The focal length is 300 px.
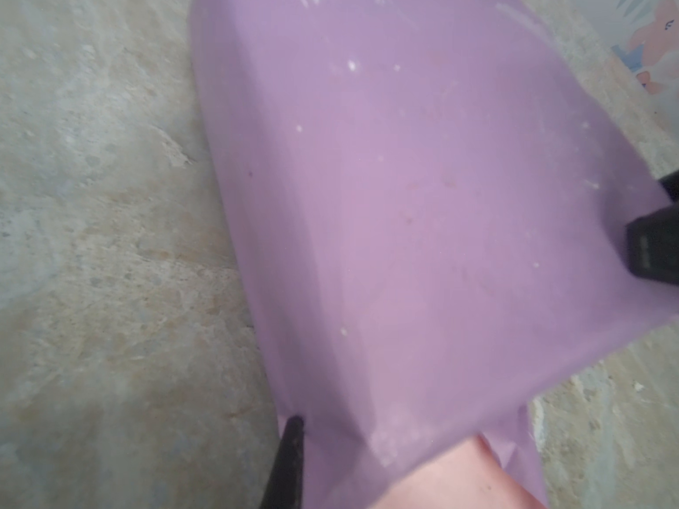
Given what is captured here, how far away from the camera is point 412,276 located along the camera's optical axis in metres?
0.065

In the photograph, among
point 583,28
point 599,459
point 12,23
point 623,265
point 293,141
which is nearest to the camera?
point 293,141

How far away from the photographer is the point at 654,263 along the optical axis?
0.095 m

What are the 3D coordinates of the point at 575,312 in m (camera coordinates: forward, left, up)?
(0.079, -0.057, -0.013)

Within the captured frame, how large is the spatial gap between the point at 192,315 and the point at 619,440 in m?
0.233

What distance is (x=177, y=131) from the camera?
139 millimetres

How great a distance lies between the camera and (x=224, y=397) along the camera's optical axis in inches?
4.10

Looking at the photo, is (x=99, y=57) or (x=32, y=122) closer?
(x=32, y=122)

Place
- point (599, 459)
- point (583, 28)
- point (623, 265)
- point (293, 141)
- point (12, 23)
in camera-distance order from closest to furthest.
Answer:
point (293, 141), point (623, 265), point (12, 23), point (599, 459), point (583, 28)

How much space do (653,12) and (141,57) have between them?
0.661 m

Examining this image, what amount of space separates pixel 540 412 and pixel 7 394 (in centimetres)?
22.5

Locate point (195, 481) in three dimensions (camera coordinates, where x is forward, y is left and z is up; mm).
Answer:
(91, 48, -71)

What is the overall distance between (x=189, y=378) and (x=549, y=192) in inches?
5.10

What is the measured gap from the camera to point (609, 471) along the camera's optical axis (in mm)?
167

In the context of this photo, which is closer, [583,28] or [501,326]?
[501,326]

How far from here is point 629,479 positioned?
17.0 cm

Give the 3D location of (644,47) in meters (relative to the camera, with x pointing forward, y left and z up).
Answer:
(0.487, -0.431, 0.277)

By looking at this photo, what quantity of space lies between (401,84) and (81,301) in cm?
12.6

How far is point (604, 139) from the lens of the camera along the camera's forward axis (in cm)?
11.5

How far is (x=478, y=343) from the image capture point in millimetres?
64

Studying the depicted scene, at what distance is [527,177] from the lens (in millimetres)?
92

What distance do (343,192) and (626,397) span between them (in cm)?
23.1

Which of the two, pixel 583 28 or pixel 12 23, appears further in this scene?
pixel 583 28
